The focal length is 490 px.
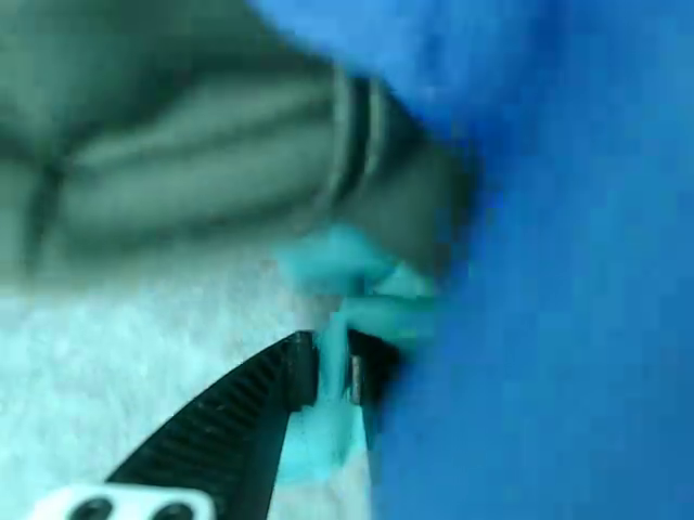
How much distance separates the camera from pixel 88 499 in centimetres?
7.1

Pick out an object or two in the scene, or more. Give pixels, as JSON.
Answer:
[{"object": "teal shirt", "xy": [358, 294]}, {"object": "blue shirt", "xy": [564, 217]}]

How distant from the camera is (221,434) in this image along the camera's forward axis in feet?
0.299

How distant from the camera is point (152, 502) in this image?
0.071 m

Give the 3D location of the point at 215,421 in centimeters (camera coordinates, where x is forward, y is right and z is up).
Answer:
(9.4, -2.3, -3.2)

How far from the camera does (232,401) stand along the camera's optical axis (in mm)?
101

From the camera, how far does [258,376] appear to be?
0.359 feet

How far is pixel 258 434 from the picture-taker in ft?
0.304

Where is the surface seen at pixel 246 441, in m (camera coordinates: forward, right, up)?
(0.090, -0.016, -0.034)

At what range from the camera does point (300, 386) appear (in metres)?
0.120

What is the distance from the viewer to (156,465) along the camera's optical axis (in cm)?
8.2
